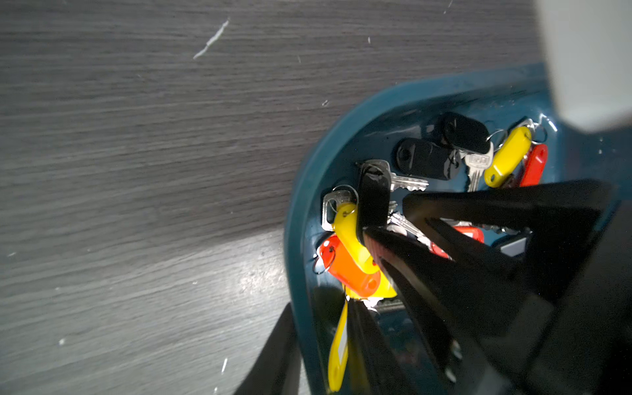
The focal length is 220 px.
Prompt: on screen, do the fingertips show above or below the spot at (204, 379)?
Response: The fingertips appear above the spot at (204, 379) in the photo.

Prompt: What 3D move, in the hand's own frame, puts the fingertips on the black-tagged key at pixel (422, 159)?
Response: The gripper should go 6.0 cm right, 4.6 cm up and 6.1 cm forward.

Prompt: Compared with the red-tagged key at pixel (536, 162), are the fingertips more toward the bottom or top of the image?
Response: The fingertips are nearer the bottom of the image than the red-tagged key at pixel (536, 162).

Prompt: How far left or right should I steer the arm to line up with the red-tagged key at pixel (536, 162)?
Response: Probably 15.7 cm right.

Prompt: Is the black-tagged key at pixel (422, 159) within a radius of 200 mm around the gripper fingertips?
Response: Yep

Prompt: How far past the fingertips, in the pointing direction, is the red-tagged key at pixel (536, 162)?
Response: 8.9 cm.

